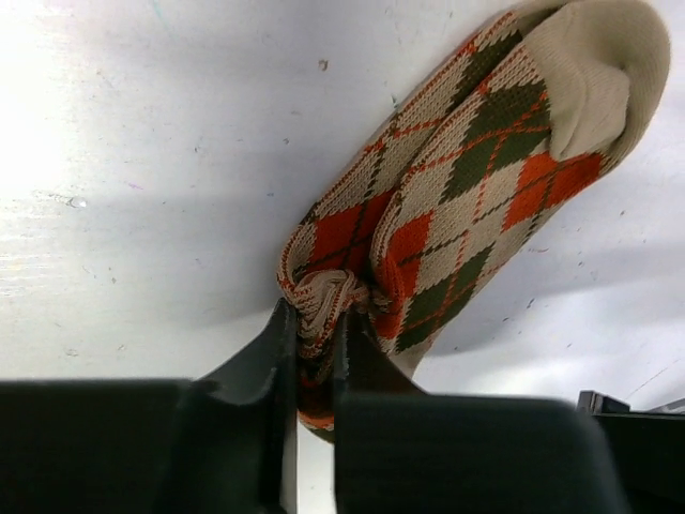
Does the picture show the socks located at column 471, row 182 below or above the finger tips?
above

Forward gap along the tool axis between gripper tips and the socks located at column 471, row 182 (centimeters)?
3.4

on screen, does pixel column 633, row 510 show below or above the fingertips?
below

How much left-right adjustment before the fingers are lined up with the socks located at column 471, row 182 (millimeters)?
right: 52

